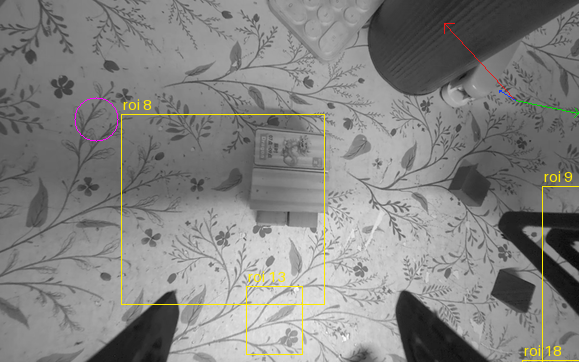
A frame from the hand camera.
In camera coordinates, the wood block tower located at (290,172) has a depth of 16.8 centimetres.
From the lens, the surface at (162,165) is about 19.0 centimetres away.
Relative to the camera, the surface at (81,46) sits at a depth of 18.2 centimetres.
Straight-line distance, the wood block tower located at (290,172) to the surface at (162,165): 11.3 centimetres.
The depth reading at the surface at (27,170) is 16.9 centimetres.
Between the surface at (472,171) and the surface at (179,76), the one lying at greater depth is the surface at (472,171).
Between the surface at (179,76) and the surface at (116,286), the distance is 17.4 centimetres.
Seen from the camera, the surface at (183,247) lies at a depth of 18.9 centimetres.
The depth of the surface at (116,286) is 17.7 centimetres.
